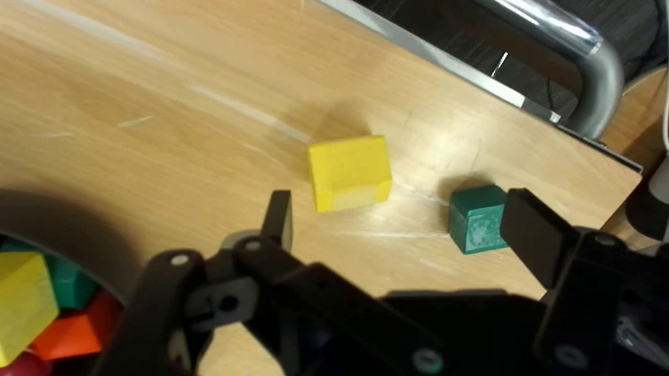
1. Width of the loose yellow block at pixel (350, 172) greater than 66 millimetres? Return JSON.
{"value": false}
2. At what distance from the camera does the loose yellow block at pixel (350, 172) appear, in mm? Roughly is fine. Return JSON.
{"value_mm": 194}
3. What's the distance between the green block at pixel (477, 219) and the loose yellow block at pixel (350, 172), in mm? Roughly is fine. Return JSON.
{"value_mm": 92}
